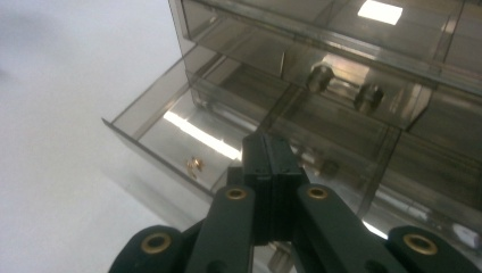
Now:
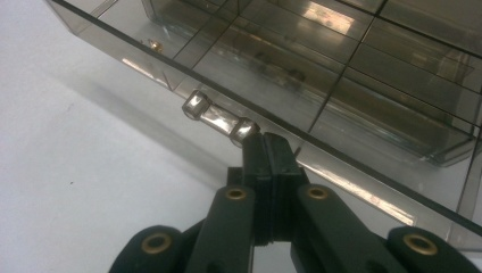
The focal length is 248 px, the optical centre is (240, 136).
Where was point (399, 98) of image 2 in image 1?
[430, 183]
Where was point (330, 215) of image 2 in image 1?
on the gripper
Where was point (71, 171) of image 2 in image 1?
hidden
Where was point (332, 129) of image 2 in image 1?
[367, 214]
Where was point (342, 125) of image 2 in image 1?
[376, 211]
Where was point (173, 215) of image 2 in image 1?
out of view
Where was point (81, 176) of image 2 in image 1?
hidden
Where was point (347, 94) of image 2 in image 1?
[378, 179]
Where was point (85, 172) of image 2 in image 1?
hidden
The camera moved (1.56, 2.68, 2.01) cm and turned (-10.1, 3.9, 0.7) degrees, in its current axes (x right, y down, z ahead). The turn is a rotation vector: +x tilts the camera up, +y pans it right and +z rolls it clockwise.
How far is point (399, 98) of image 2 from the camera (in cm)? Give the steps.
In image 1: (430, 183)
Lens distortion: small
Without the rotation = (430, 183) rotated by (10.1, -3.9, -0.7) degrees = (402, 136)
Disparity in y = 136 - 98 = 38 px
Pixels from centre = 136 - 136 = 0 px
Depth = (focal length * move down - pixels from centre * move ahead) / disparity = (248 * 2.68 - 0 * 2.01) / 38 = (664.64 - 0) / 38 = 664.64 / 38 = 17.5 cm
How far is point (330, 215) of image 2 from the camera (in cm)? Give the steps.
In image 1: it moves with the camera, so can't triangulate
Depth: about 6.1 cm
